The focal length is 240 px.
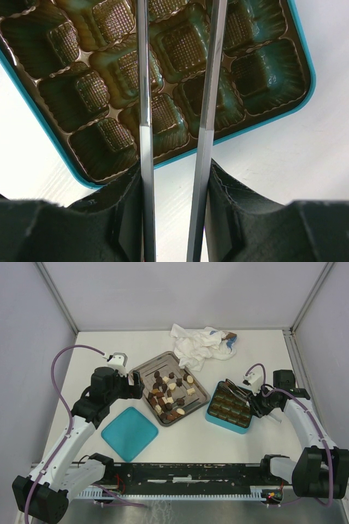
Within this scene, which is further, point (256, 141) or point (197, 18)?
point (256, 141)

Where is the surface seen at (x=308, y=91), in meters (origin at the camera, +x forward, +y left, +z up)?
(0.150, -0.087, 0.025)

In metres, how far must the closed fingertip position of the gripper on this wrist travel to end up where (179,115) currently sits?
0.06

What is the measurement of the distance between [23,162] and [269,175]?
25.1 cm

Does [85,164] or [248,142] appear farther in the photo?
[248,142]

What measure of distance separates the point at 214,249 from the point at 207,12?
16.5 cm

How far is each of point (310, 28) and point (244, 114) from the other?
3.86 inches

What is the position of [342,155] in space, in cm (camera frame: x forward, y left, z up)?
(22.3, -16.2, -2.3)

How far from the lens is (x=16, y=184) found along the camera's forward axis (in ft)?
0.82

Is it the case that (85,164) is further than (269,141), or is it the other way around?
(269,141)

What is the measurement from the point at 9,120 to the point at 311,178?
0.994ft

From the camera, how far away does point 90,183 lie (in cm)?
17.9

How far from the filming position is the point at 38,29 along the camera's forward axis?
176 mm

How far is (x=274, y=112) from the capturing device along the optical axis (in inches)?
6.41

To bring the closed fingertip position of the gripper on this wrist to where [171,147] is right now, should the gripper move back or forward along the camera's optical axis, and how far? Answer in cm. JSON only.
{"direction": "forward", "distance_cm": 2.9}

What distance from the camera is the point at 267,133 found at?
0.22 meters

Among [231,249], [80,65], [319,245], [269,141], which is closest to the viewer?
[319,245]

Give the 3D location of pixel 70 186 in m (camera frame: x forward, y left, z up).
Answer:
(0.248, 0.109, -0.059)

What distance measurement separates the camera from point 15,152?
240 millimetres

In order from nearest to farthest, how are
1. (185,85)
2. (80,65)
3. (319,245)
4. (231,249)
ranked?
(319,245) → (231,249) → (80,65) → (185,85)

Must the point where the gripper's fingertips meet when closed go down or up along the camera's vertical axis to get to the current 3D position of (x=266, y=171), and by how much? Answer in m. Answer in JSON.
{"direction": "down", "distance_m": 0.023}

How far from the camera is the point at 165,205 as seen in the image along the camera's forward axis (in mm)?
249

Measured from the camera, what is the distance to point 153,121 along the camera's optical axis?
20.8 cm

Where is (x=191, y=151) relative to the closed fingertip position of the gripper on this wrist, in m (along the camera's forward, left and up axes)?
(0.019, -0.011, 0.003)

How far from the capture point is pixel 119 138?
214 mm

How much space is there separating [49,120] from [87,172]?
46 millimetres

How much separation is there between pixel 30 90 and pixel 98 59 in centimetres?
5.1
